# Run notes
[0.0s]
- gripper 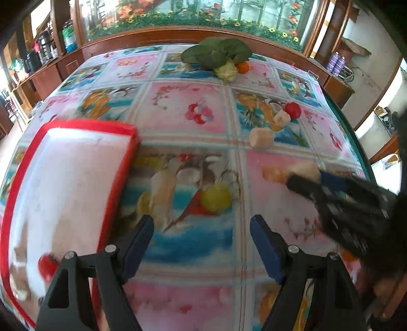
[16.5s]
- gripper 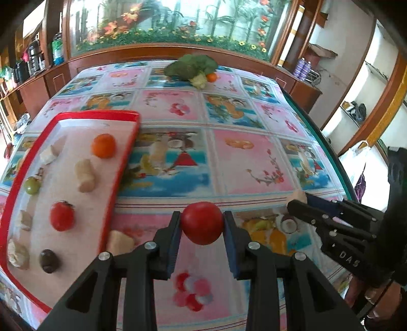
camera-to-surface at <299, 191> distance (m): 0.162
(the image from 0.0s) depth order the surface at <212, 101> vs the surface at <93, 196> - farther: surface at <212, 101>
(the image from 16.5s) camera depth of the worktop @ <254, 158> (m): 0.245
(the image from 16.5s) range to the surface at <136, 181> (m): 0.183
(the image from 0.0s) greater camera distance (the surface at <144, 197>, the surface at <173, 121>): surface at <173, 121>
